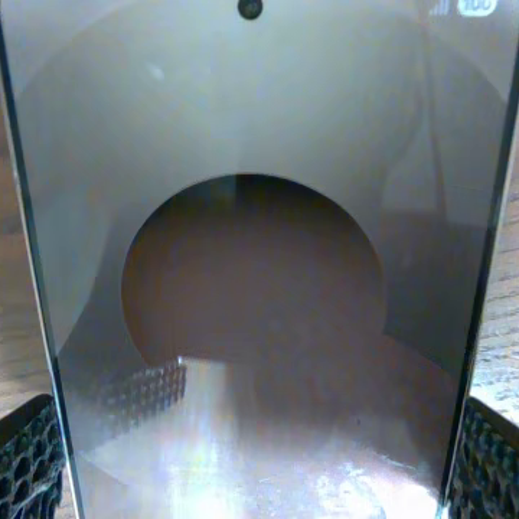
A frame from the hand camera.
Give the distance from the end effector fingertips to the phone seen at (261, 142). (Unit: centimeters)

5.6 cm

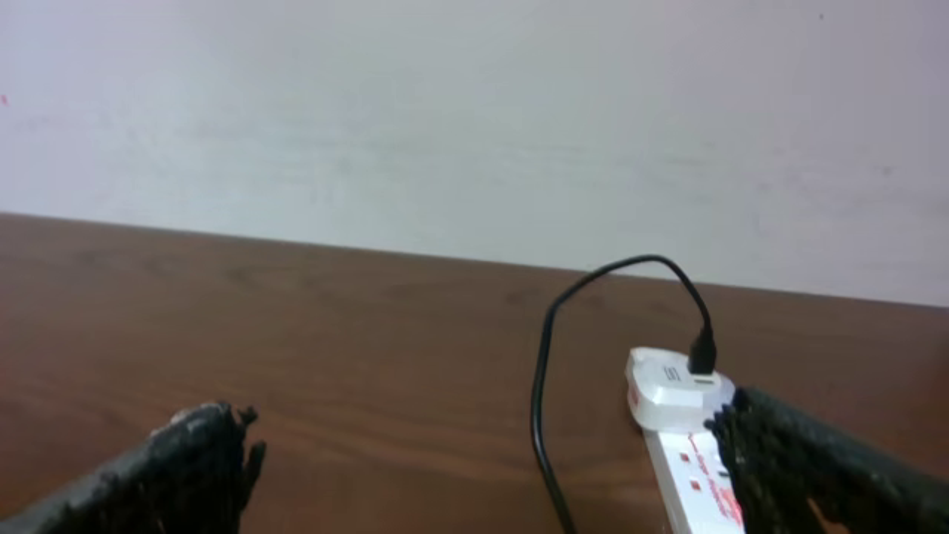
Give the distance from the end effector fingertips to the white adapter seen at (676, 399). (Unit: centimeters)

28.2 cm

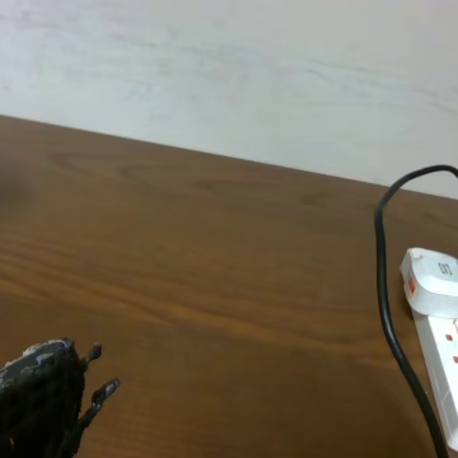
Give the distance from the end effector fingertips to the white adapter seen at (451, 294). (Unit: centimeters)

28.8 cm

